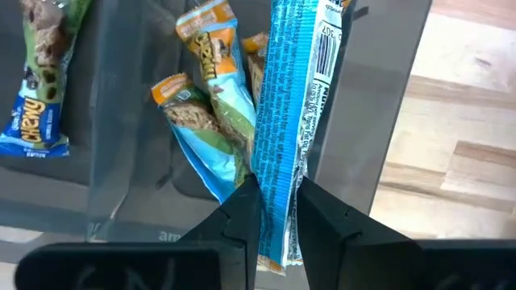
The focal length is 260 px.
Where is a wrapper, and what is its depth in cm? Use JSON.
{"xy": [214, 156], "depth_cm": 18.4}
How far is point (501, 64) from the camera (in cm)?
20.1
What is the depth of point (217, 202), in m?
0.22
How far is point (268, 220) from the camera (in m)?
0.10
